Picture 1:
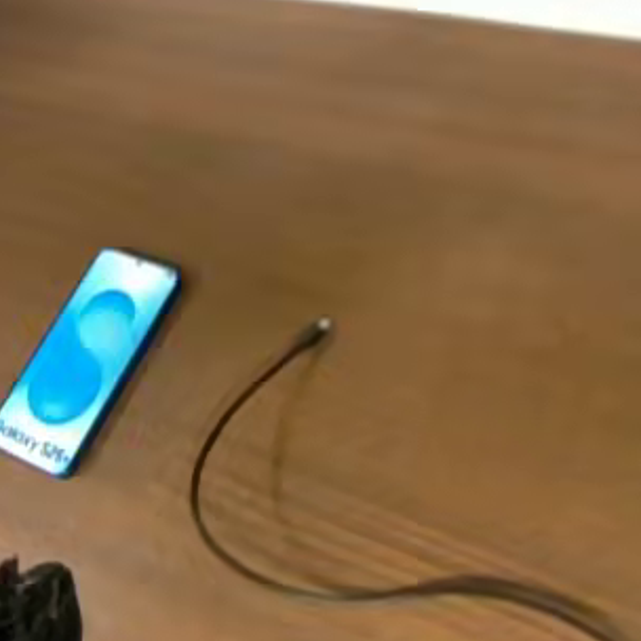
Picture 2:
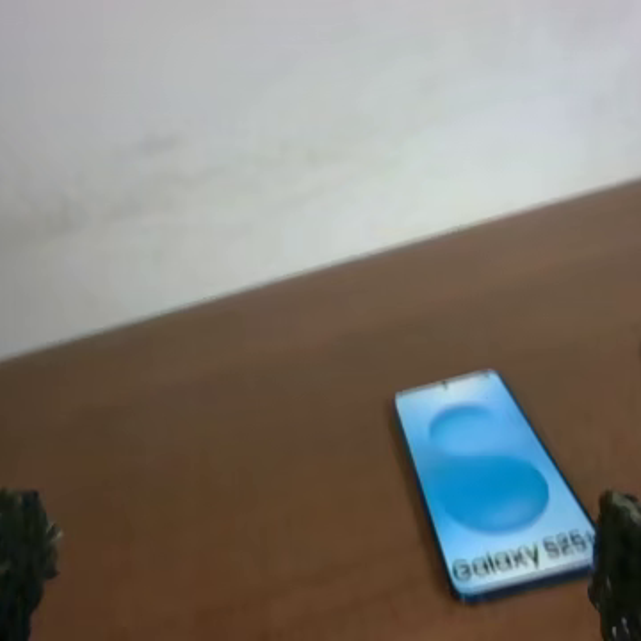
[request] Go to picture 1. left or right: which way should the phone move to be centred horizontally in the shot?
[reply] right
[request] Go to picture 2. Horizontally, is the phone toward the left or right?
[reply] right
